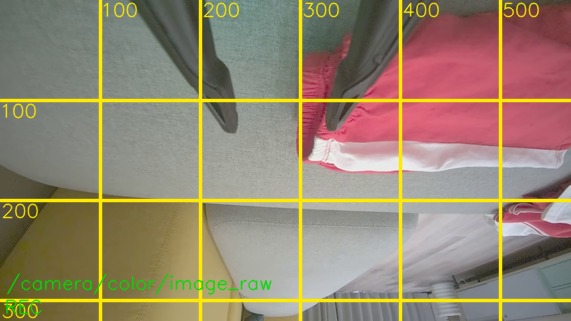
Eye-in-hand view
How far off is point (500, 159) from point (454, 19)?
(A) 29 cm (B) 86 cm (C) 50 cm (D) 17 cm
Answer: (D) 17 cm
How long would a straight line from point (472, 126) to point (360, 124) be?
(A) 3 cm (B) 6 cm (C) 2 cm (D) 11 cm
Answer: (D) 11 cm
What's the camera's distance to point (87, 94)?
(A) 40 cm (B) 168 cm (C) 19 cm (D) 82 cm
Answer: (C) 19 cm
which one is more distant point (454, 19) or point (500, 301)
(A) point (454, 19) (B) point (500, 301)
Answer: (B) point (500, 301)
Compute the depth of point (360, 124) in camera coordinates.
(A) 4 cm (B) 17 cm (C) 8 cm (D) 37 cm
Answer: (B) 17 cm
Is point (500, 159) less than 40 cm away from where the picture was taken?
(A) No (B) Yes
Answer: (B) Yes
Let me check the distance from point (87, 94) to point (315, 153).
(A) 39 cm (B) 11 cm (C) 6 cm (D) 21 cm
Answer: (D) 21 cm
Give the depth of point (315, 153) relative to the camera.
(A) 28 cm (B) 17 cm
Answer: (B) 17 cm
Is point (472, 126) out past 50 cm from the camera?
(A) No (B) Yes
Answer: (A) No
